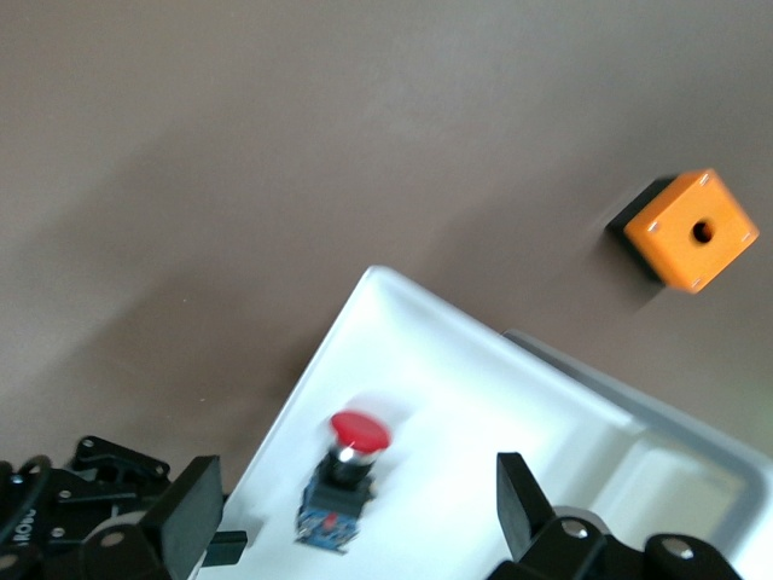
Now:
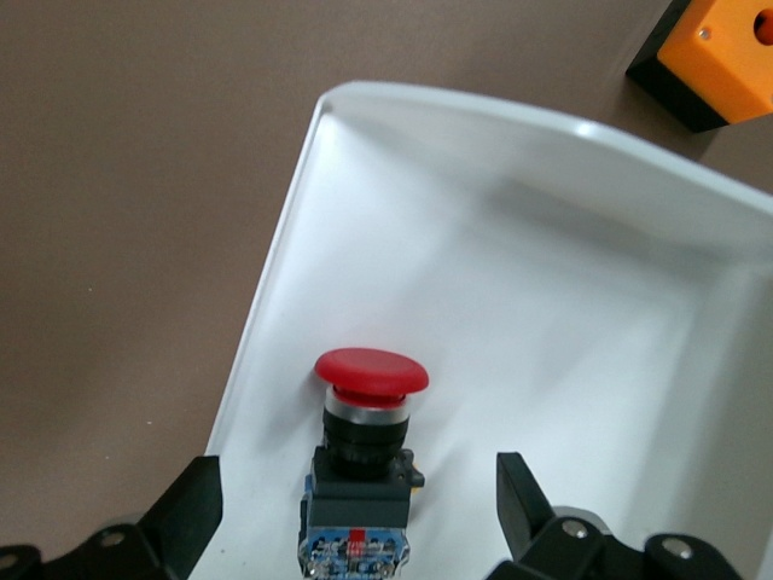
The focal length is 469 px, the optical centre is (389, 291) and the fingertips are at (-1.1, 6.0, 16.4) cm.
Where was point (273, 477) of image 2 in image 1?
[290, 473]
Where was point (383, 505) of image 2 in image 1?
[350, 504]
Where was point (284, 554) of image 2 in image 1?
[287, 516]
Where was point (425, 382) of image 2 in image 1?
[390, 441]
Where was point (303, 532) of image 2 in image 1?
[303, 508]
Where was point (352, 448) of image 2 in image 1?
[339, 471]
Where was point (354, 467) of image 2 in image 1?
[339, 479]
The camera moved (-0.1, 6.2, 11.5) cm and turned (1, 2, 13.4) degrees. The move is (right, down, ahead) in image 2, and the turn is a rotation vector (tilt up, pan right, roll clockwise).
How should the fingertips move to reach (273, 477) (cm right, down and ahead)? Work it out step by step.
Same point in image 1: (290, 473)
Lens distortion: small
Without the rotation = (290, 473) rotated by (-1, -2, -13.4) degrees = (319, 504)
Parallax in x = 319 - 273 = 46 px
Pixels from centre = 319 - 389 = -70 px
Depth = (focal length * move right - pixels from centre * move ahead) / parallax = (469 * (-0.1) - (-70) * 11.5) / 46 = (-46.9 - (-805)) / 46 = 758.1 / 46 = 16.5 cm
Right of the camera = (x - centre x) * depth / focal length = (273 - 389) * 16.5 / 469 = -4.1 cm
Down from the camera = (y - centre y) * depth / focal length = (477 - 291) * 16.5 / 469 = 6.5 cm
Offset = (right, down, depth) - fingertips = (-4.1, 6.5, 16.5) - (-1.1, 6.0, 16.4) = (-3.0, 0.5, 0.1) cm
Would closing now pinch that exact spot? maybe
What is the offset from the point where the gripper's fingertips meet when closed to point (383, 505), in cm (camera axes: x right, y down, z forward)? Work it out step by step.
Same point in image 1: (350, 504)
Lens distortion: small, but the shift is too small to rely on once the turn is undone
Depth by eye: about 14.8 cm
Right of the camera = (x - centre x) * depth / focal length = (383 - 389) * 14.8 / 469 = -0.2 cm
Down from the camera = (y - centre y) * depth / focal length = (505 - 291) * 14.8 / 469 = 6.8 cm
Offset = (right, down, depth) - fingertips = (-0.2, 6.8, 14.8) - (-1.1, 6.0, 16.4) = (0.9, 0.8, -1.6) cm
Would closing now pinch that exact spot? yes
